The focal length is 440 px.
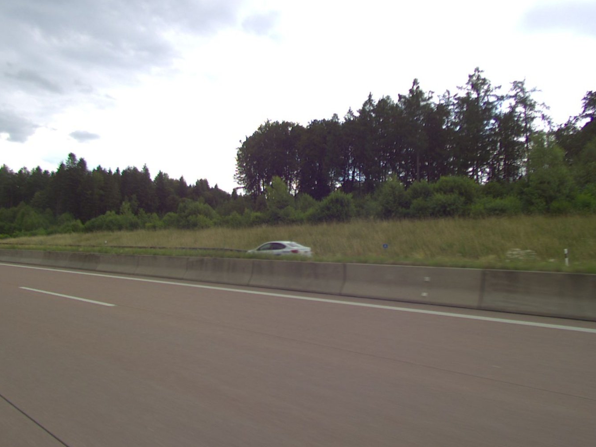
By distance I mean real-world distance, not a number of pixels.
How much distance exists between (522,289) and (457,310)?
1.31 meters

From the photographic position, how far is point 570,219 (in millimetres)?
32340

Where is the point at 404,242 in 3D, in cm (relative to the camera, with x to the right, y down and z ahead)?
(867, 151, 3587)

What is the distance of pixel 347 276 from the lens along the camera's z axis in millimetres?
11397

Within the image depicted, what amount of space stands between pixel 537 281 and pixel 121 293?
10.5 m

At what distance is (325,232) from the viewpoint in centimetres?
4427

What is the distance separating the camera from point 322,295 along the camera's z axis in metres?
11.5

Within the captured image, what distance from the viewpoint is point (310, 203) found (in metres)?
73.4

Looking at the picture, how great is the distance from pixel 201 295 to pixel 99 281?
21.7 feet

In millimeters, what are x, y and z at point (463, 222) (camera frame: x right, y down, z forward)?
(13696, -66, 36742)

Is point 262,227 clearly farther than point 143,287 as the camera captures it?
Yes

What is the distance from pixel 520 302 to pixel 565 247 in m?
23.1

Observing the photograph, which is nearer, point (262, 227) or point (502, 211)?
point (502, 211)

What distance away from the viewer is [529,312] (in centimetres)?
836

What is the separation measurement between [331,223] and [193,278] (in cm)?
3267

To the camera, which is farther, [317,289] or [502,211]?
[502,211]

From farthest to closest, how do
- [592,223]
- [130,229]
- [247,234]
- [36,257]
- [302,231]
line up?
[130,229], [247,234], [302,231], [592,223], [36,257]

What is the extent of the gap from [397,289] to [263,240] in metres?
37.9

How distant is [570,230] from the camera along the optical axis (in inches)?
1192

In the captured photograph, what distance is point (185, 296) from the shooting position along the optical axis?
1163 centimetres

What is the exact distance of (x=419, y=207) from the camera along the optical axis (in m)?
41.5

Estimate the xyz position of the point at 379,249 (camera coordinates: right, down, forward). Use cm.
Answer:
(659, 203, 3596)

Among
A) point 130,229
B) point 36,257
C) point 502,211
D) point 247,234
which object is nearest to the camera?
point 36,257
